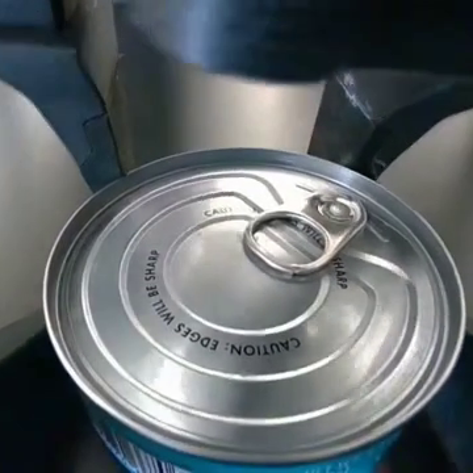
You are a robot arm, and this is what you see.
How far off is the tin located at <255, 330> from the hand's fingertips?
2.5 cm

